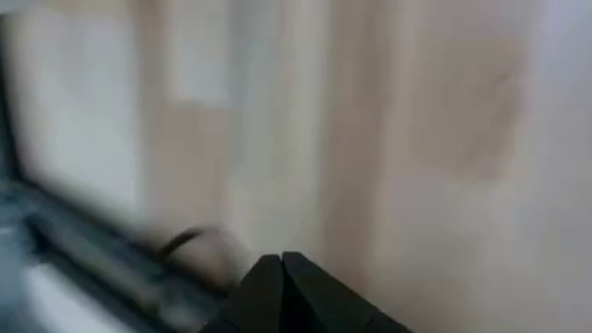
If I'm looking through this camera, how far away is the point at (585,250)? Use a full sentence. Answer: From the look of it, the point at (585,250) is 16.0cm from the camera.
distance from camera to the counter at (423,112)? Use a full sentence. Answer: Seen from the camera, the counter at (423,112) lies at a depth of 18.1cm.
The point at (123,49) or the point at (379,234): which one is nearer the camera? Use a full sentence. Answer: The point at (123,49) and the point at (379,234) differ in depth, and the closer of them is the point at (379,234).
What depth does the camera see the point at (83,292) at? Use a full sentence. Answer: The distance from the camera to the point at (83,292) is 37.0cm.
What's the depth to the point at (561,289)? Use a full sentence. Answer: Looking through the camera, the point at (561,289) is about 16.7cm away.
